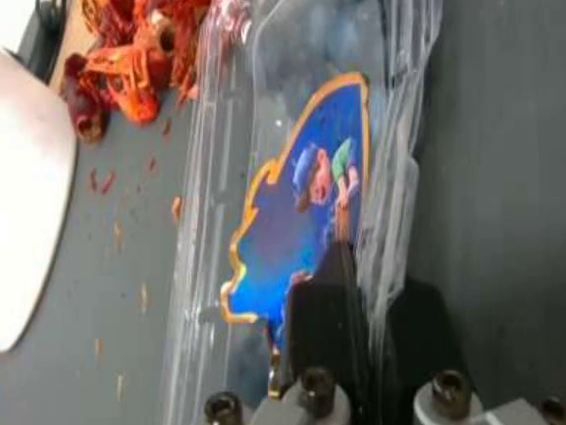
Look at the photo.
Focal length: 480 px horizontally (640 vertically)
pixel (545, 258) further than 160 mm from cam
Answer yes or no.
Answer:
no
Calculate the distance from pixel (534, 309) to pixel (155, 101). In mm, please. Digits only.
Answer:
258
Does pixel (5, 124) fall at a range of less than 640 mm from the camera? Answer yes or no.
Answer:
yes
